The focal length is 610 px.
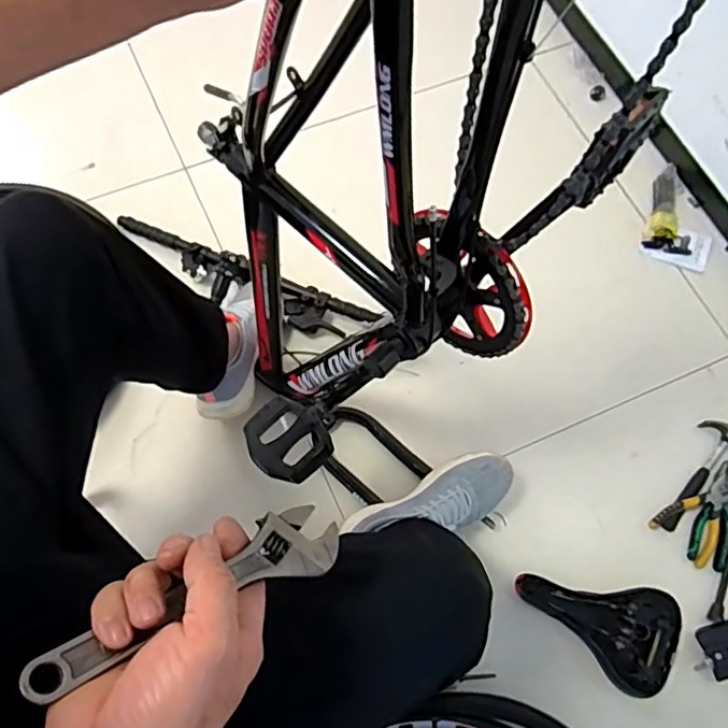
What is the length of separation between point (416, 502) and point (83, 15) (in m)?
0.72

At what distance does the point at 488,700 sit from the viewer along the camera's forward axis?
84.4cm

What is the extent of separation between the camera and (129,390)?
41.88 inches

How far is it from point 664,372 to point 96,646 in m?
1.07

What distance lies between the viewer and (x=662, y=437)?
1.04 meters

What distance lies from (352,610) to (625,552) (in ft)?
2.04

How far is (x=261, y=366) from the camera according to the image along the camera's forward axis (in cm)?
101.5

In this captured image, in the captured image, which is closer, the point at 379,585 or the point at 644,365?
the point at 379,585

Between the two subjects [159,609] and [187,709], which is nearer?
[187,709]

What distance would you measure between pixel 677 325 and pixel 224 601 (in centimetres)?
110.4

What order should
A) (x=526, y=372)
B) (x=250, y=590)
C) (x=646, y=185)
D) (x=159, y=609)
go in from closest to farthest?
(x=159, y=609) < (x=250, y=590) < (x=526, y=372) < (x=646, y=185)

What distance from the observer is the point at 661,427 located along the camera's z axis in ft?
3.45

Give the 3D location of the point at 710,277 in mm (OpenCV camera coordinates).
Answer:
(660, -150, 1197)

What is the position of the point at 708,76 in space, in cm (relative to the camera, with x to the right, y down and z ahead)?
(62.9, -50.8, 120.0)

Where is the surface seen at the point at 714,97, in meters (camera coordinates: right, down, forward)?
(0.642, -0.472, 1.197)

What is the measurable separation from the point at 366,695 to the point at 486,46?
473 mm

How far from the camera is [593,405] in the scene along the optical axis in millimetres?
1073

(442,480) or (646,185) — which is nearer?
(442,480)

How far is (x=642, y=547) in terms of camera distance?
939 mm

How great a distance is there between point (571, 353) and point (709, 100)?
539 mm

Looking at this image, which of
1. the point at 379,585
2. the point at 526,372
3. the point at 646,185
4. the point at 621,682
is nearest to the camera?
the point at 379,585

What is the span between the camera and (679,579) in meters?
0.91

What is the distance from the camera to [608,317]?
1172mm
